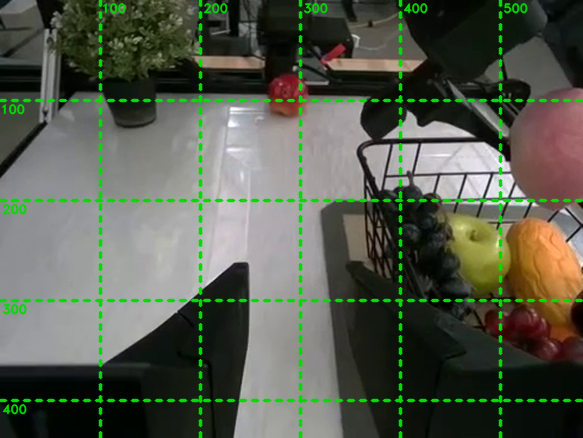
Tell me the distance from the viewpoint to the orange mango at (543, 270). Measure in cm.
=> 33.2
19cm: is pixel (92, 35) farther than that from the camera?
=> Yep.
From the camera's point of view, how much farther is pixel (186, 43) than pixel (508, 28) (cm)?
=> 32.6
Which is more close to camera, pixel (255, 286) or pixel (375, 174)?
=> pixel (255, 286)
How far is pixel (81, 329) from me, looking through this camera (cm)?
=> 32.3
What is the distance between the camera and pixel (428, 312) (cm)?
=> 7.9
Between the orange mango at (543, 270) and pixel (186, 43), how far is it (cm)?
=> 48.0
